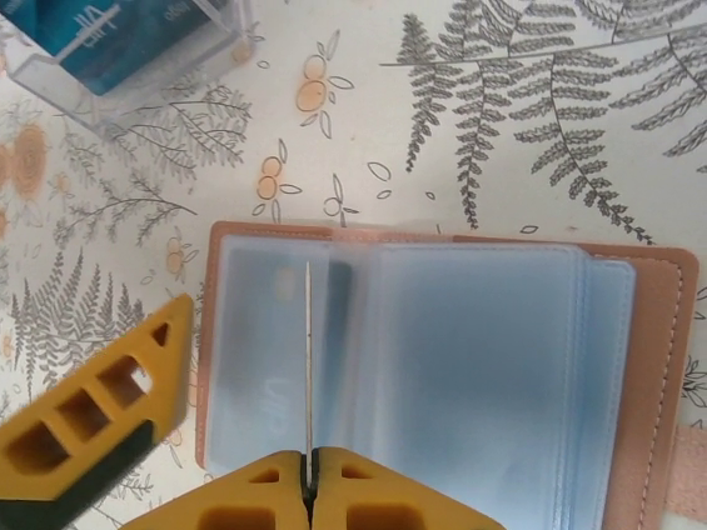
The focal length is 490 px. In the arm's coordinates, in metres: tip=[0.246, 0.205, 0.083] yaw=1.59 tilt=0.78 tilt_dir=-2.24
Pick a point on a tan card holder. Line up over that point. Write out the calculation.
Tan card holder: pixel (647, 438)
Going straight down, the gripper lands at: (439, 413)
Offset right in the image ≈ 0.050 m
Offset up in the image ≈ 0.000 m
Image right, in the arm's axes = (cos(yaw), sin(yaw)) = (cos(1.59), sin(1.59)) = (-0.019, 1.000)
Image up, in the arm's axes = (-sin(yaw), cos(yaw)) = (-1.000, -0.019)
Move = offset right * image right + offset up * image up = 0.050 * (-0.019, 1.000) + 0.000 * (-1.000, -0.019) = (-0.001, 0.050) m
New position = tip + move = (0.246, 0.205) + (-0.001, 0.050) = (0.245, 0.255) m
Distance to move = sqrt((-0.001)^2 + 0.050^2) = 0.050 m
Lined up before moving (within 0.02 m)? 0.050 >= 0.02, so no
